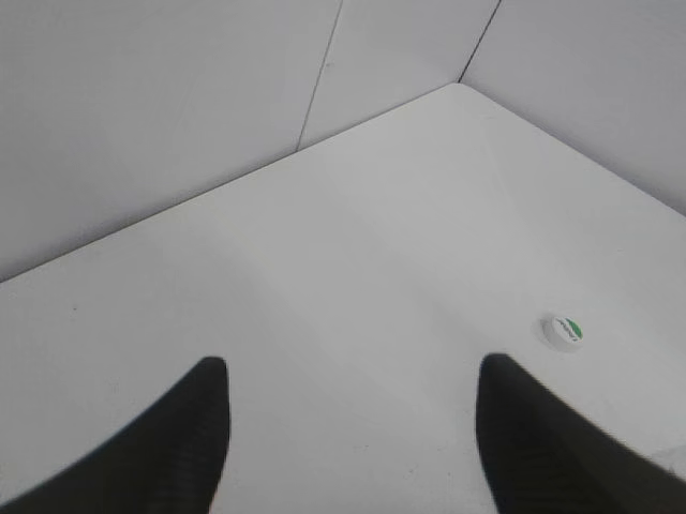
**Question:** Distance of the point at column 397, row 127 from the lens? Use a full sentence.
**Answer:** The point at column 397, row 127 lies at roughly 667 mm from the camera.

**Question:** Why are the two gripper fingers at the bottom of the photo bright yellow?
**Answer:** They aren't yellow; they're dark, nearly black.

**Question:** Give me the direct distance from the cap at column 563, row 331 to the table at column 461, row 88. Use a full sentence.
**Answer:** Measured point to point, the cap at column 563, row 331 and the table at column 461, row 88 are 486 mm apart.

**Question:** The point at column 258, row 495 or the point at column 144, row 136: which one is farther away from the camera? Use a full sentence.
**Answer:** In this photo, of the point at column 258, row 495 and the point at column 144, row 136, the more distant one is the point at column 144, row 136.

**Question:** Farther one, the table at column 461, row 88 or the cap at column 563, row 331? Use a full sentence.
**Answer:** Between the table at column 461, row 88 and the cap at column 563, row 331, the greater distance from the camera belongs to the table.

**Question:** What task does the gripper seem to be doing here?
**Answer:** Possibly reaching to pick up a small item

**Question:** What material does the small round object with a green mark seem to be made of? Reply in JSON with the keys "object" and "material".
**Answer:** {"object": "small round object with a green mark", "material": "plastic"}

